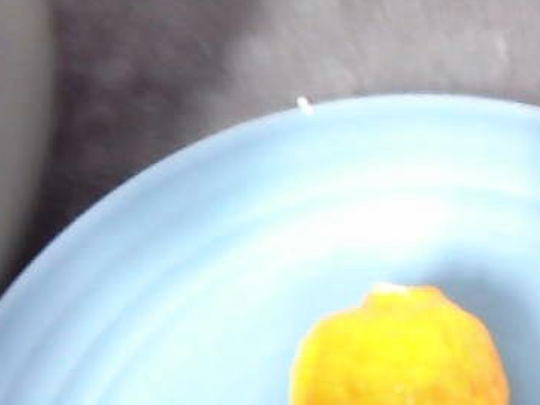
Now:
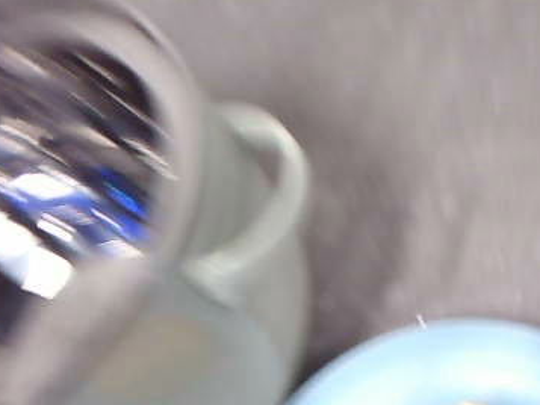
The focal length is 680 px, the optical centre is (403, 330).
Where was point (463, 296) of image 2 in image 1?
[384, 47]
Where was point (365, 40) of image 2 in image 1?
out of view
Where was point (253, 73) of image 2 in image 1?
out of view
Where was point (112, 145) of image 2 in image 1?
out of view
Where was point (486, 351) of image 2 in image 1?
[432, 164]
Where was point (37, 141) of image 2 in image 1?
out of view
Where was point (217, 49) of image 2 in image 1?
out of view
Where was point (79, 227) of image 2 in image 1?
out of view
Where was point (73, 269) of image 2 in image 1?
out of view
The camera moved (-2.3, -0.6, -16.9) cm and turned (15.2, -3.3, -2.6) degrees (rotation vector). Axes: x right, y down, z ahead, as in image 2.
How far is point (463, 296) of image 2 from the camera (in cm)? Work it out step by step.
Match in image 1: (384, 47)
Lens distortion: small
Corrected for the turn = (384, 47) rotated by (-15.2, 3.3, 2.6) degrees = (431, 242)
Shift in y = 242 - 296 = -54 px
Pixels from centre = 242 - 330 = -88 px
Depth = (focal length * move down - pixels from centre * move ahead) / shift = (680 * (-0.6) - (-88) * (-16.9)) / (-54) = (-408 - 1487.2) / (-54) = -1895.2 / (-54) = 35.1 cm
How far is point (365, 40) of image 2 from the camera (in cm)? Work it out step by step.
Match in image 1: out of view, so can't triangulate
Depth by eye: about 44.7 cm
